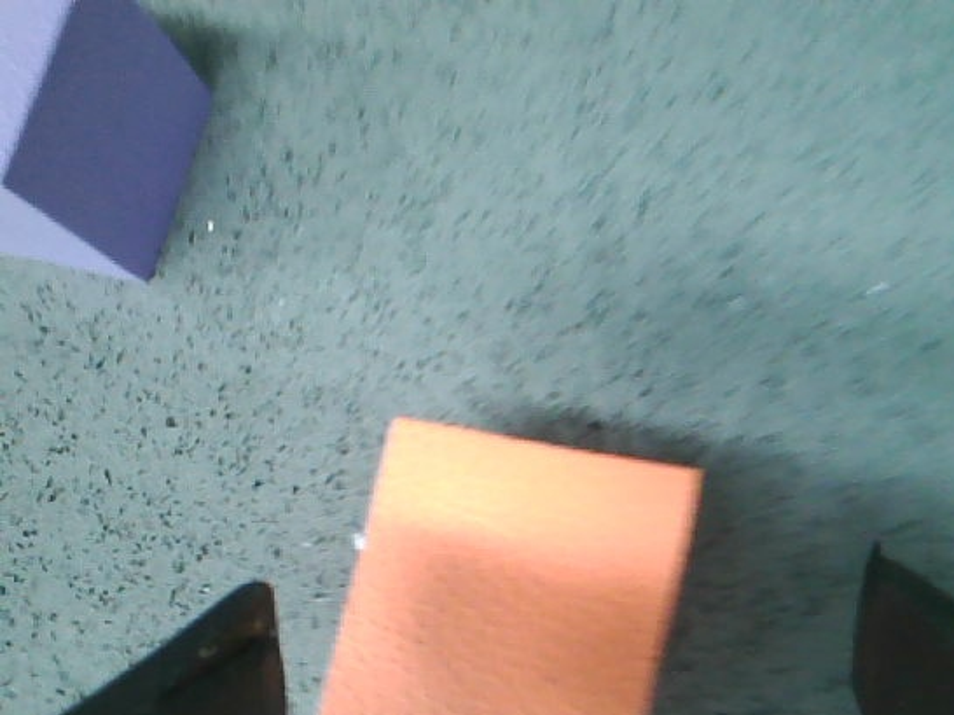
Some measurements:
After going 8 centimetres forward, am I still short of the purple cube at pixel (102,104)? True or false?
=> true
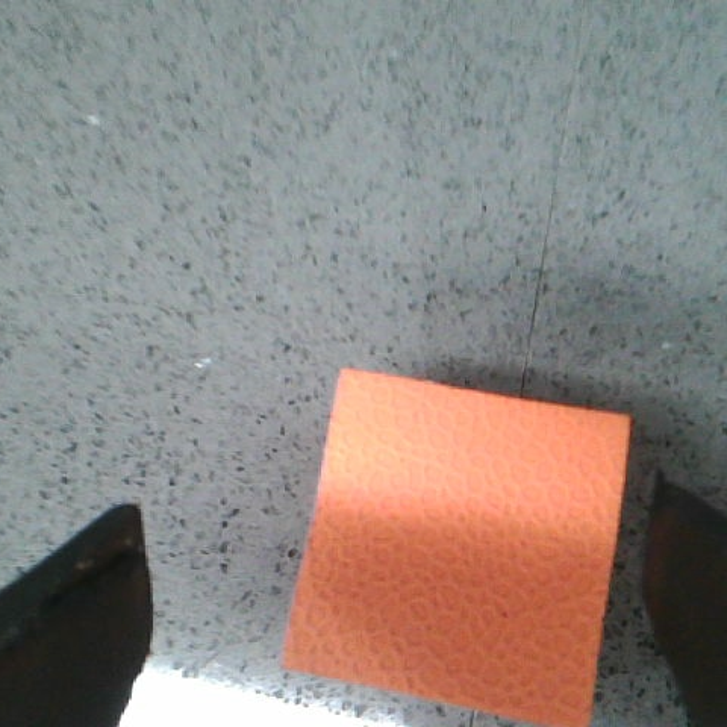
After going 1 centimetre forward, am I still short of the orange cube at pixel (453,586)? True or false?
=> true
